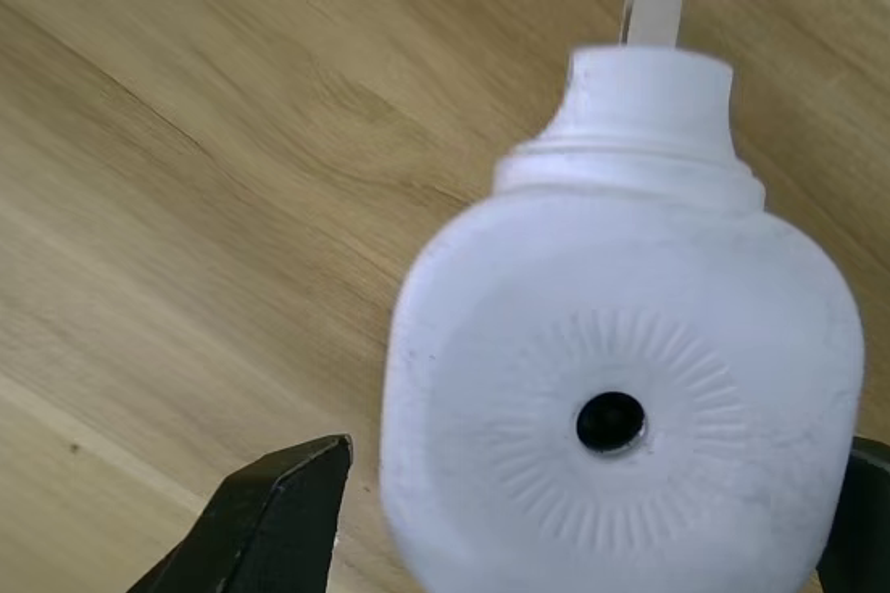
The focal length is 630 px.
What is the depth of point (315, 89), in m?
0.102
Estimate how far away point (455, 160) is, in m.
0.104
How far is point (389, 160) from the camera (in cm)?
10.4
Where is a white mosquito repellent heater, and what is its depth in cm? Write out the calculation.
Position in the image: (618, 426)
Endpoints: (398, 304), (862, 365)
Span in the image = √((862 − 398)² + (365 − 304)²) = 468 px
Physical span ≈ 5.6 cm
Distance from the camera = focal length × physical span / span in the image = 630 × 5.6 / 468 = 7.5 cm
